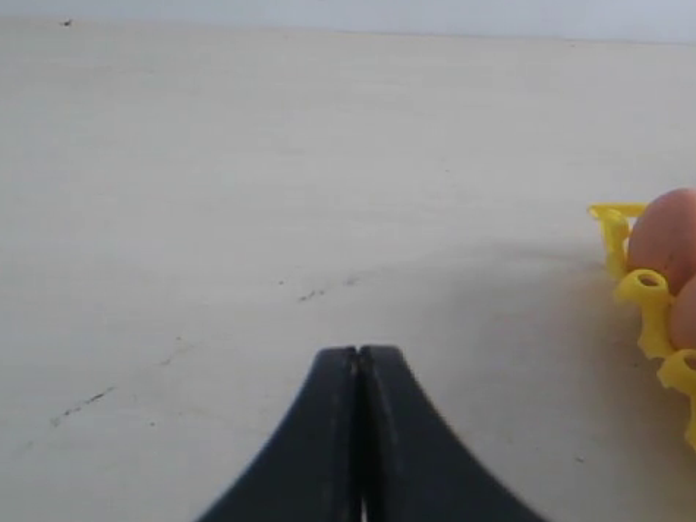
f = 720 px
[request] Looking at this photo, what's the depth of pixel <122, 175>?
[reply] Roughly 0.450 meters.
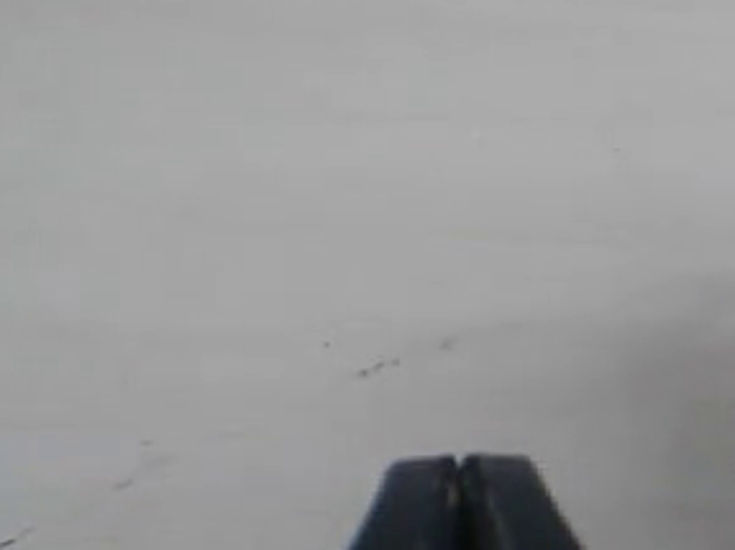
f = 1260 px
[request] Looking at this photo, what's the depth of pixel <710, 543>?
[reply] Roughly 0.324 meters.
